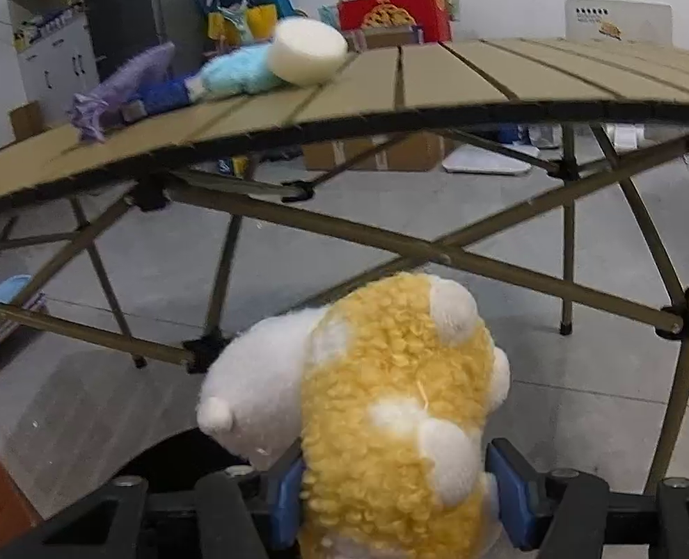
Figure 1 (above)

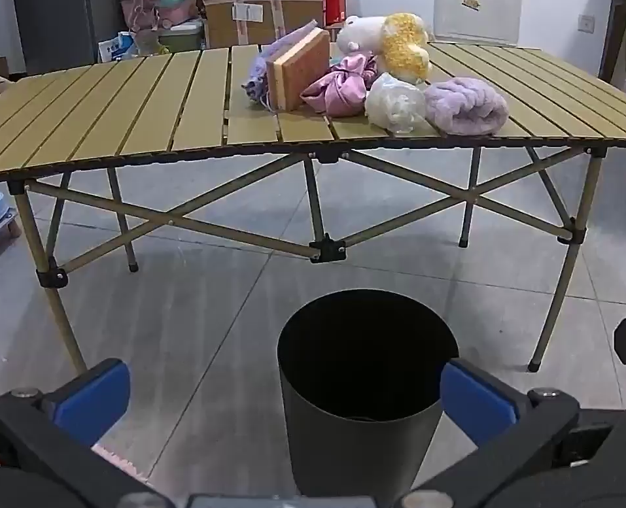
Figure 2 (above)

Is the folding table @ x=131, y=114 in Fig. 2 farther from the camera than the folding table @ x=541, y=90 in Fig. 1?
yep

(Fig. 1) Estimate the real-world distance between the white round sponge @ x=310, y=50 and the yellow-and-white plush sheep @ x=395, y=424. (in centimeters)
34.1 cm

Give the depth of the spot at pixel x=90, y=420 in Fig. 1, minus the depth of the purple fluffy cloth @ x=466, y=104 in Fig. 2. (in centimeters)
38.8 cm

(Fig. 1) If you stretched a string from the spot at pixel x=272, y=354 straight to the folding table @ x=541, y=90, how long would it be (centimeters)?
21.0 cm

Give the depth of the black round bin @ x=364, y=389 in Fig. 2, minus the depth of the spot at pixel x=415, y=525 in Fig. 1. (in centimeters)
66.1 cm

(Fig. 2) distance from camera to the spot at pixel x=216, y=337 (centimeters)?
97.5 cm

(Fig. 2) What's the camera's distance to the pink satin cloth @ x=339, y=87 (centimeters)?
54.9 cm

